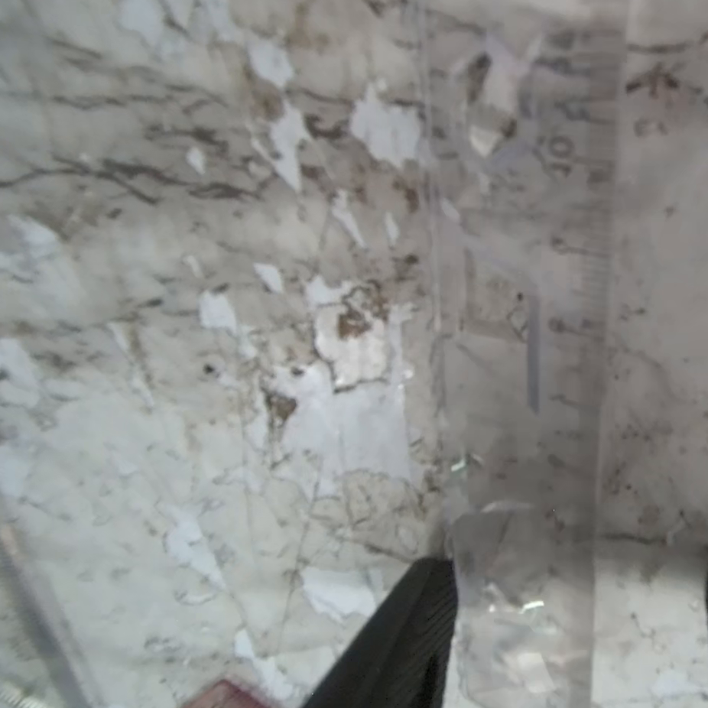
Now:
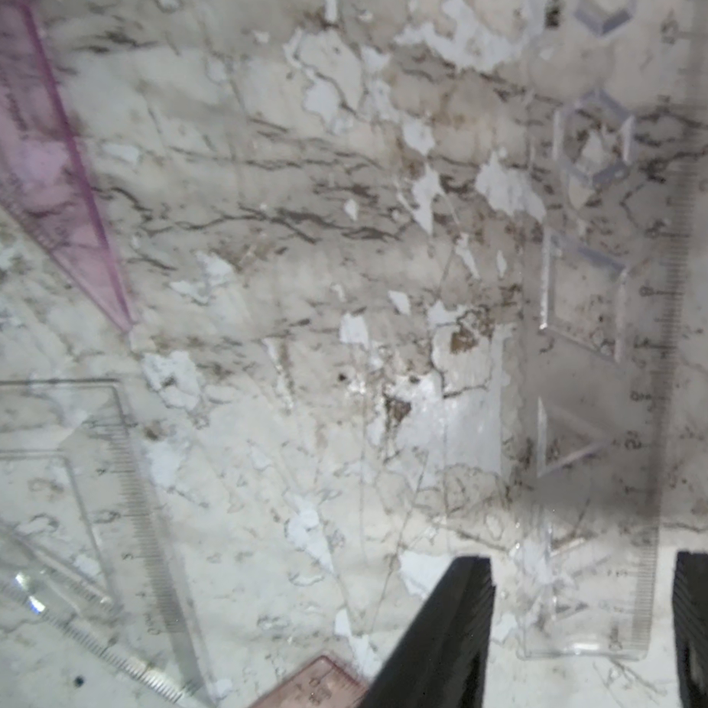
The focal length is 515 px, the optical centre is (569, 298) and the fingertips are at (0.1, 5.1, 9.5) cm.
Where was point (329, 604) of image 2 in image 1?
[226, 624]
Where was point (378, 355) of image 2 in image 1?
[249, 342]
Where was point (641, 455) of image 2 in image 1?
[573, 457]
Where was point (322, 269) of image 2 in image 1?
[168, 237]
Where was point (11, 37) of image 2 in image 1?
out of view
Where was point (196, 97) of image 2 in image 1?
out of view
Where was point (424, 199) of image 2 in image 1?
[287, 147]
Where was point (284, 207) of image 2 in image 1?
[111, 158]
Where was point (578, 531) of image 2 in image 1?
[504, 544]
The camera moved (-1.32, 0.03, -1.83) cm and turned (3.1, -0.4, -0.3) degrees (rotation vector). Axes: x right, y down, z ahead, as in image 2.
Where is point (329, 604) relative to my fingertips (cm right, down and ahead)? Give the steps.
Match in image 1: (226, 624)
Lens distortion: small
Without the rotation = (226, 624) rotated by (-3.1, 0.4, 0.3) degrees = (217, 661)
Disparity in x = 217 − 329 = -112 px
Pixels from centre = 217 − 569 = -352 px
Depth = (focal length × move right − pixels from centre × move ahead) ÷ disparity = (515 × (-1.32) − (-352) × (-1.83)) ÷ (-112) = (-679.8 − 644.16) ÷ (-112) = -1323.96 ÷ (-112) = 11.8 cm
Right of the camera ≈ -5.5 cm
Down from the camera ≈ 6.6 cm
Offset = (right, down, depth) − fingertips = (-5.5, 6.6, 11.8) − (0.1, 5.1, 9.5) = (-5.6, 1.5, 2.3) cm
Is that point where the fingertips would close? no
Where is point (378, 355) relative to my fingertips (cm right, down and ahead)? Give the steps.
Match in image 1: (249, 342)
Lens distortion: small
Without the rotation = (249, 342) rotated by (-3.1, 0.4, 0.3) degrees = (252, 368)
Disparity in x = 252 − 378 = -126 px
Pixels from centre = 252 − 569 = -317 px
Depth = (focal length × move right − pixels from centre × move ahead) ÷ disparity = (515 × (-1.32) − (-317) × (-1.83)) ÷ (-126) = (-679.8 − 580.11) ÷ (-126) = -1259.91 ÷ (-126) = 10.0 cm
Right of the camera = (x − centre x) × depth ÷ focal length = (378 − 569) × 10.0 ÷ 515 = -3.7 cm
Down from the camera = (y − centre y) × depth ÷ focal length = (355 − 298) × 10.0 ÷ 515 = 1.1 cm
Offset = (right, down, depth) − fingertips = (-3.7, 1.1, 10.0) − (0.1, 5.1, 9.5) = (-3.8, -4.0, 0.5) cm
Is that point where the fingertips would close? no
